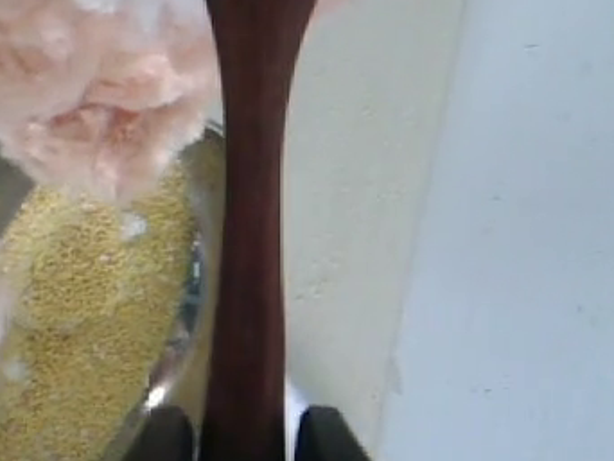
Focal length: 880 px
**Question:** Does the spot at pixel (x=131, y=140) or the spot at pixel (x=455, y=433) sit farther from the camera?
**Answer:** spot at pixel (x=455, y=433)

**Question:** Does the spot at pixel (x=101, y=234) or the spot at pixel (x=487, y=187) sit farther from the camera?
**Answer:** spot at pixel (x=487, y=187)

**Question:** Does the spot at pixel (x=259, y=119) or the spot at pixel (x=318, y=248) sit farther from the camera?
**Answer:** spot at pixel (x=318, y=248)

